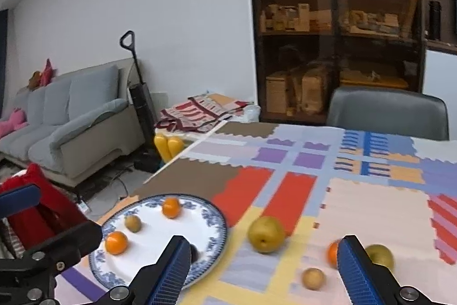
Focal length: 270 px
Project the centers of the green fruit at pixel (265, 233) and the orange at pixel (117, 241) onto the image's horizontal axis. Which end of the resulting interval, left or right, comes from the orange at pixel (117, 241)? -> left
Which side of the green fruit at pixel (265, 233), right or left from the camera's view, can a gripper come in from sideways with no risk of bumping the orange at pixel (117, 241)? -> right
